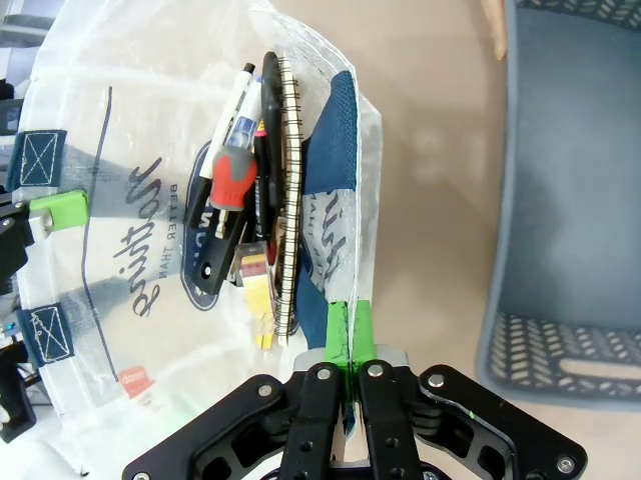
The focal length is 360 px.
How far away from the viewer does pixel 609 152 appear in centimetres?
24.8

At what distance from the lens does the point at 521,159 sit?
0.913ft

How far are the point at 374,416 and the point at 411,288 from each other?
255 millimetres

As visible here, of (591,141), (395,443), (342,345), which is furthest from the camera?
(591,141)

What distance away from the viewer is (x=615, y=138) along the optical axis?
0.243m

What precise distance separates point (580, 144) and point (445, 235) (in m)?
0.154

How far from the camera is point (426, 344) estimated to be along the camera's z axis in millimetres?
332

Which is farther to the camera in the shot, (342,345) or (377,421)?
(342,345)

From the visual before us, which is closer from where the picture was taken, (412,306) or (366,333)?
(366,333)

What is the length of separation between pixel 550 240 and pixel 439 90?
0.558ft

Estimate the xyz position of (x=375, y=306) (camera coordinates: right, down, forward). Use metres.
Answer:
(0.048, 0.058, 0.348)

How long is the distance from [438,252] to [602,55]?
25.8cm

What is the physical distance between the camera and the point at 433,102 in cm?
30.9

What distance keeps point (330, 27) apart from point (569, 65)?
245mm

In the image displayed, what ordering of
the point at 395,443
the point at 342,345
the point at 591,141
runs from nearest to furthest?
the point at 395,443, the point at 342,345, the point at 591,141

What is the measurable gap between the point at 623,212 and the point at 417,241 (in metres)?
0.203

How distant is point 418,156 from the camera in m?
0.320

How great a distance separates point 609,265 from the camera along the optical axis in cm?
25.9

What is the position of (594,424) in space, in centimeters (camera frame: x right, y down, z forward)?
(27.8, 18.3, 26.9)

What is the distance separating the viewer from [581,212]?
0.265m

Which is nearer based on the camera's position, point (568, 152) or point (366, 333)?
point (366, 333)

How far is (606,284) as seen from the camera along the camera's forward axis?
261mm

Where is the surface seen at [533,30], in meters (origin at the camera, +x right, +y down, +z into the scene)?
(0.192, -0.201, 0.254)
